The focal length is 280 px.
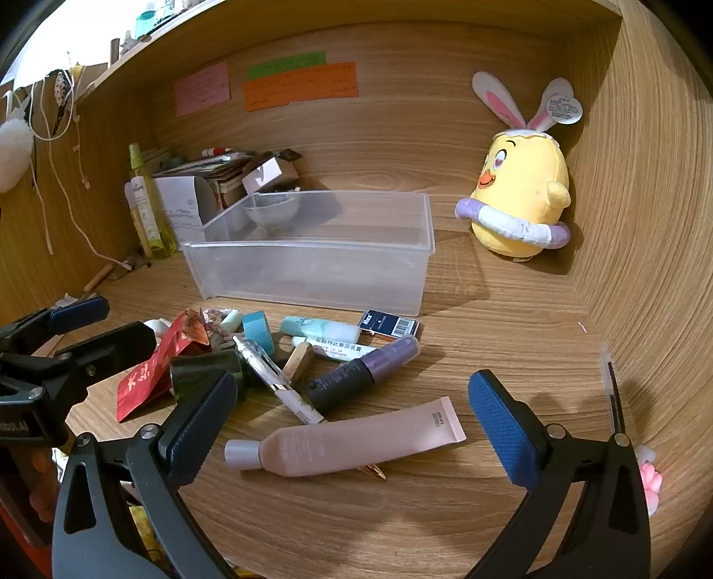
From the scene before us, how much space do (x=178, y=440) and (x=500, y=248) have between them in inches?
14.01

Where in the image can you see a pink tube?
[357, 440]

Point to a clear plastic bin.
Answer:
(311,267)

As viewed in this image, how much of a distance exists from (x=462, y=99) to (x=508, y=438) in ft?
1.461

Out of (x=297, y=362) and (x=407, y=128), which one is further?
(x=407, y=128)

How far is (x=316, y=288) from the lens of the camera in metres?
0.263

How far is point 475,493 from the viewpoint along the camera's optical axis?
124 millimetres

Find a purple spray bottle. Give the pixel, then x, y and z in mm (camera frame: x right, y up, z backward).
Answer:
(366, 370), at (10, -51, -182)

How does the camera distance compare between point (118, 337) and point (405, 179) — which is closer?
point (118, 337)

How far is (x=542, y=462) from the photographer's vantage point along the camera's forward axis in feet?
0.170

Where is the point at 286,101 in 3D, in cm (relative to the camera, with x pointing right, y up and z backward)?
(-11.3, 33.4, -37.7)

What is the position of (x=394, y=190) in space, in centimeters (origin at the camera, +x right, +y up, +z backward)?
(7.2, 18.0, -44.3)

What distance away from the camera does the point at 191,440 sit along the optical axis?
0.066 meters

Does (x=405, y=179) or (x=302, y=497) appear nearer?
(x=302, y=497)

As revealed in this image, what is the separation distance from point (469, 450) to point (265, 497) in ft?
0.442

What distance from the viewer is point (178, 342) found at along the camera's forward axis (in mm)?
186

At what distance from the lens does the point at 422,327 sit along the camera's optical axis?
0.248m

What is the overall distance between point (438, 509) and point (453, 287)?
22.8cm

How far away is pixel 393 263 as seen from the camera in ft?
0.738

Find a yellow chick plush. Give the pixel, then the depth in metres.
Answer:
(522, 201), 0.256 metres

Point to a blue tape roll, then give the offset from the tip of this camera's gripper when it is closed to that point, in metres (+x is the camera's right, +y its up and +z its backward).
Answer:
(258, 331), offset (-0.075, 0.008, -0.079)

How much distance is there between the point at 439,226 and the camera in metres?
0.423

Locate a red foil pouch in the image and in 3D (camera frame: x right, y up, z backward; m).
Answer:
(146, 378), at (-0.182, -0.073, -0.186)
